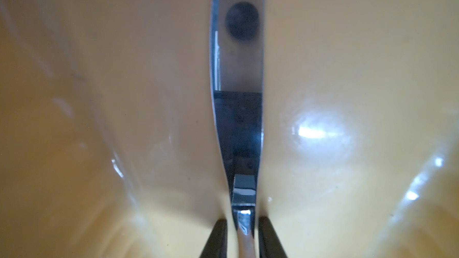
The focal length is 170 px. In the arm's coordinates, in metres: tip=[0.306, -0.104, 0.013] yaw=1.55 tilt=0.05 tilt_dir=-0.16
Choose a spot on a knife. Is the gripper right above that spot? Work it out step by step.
Knife: at (238, 113)
Where the gripper would land: (237, 231)
Gap right in the image: about 0.001 m
Gap up in the image: about 0.065 m
Image right, in the arm's axes = (cos(yaw), sin(yaw)) = (cos(1.55), sin(1.55)) = (0.021, 1.000)
Image up, in the arm's axes = (-sin(yaw), cos(yaw)) = (-1.000, 0.021)
Move = gap right * image right + gap up * image up = 0.001 * (0.021, 1.000) + 0.065 * (-1.000, 0.021) = (-0.065, 0.002) m
Target = tip + move = (0.306, -0.104) + (-0.065, 0.002) = (0.241, -0.102) m
Distance to move = sqrt((-0.065)^2 + 0.002^2) = 0.065 m
Lined up (within 0.02 m)? 0.065 >= 0.02, so no
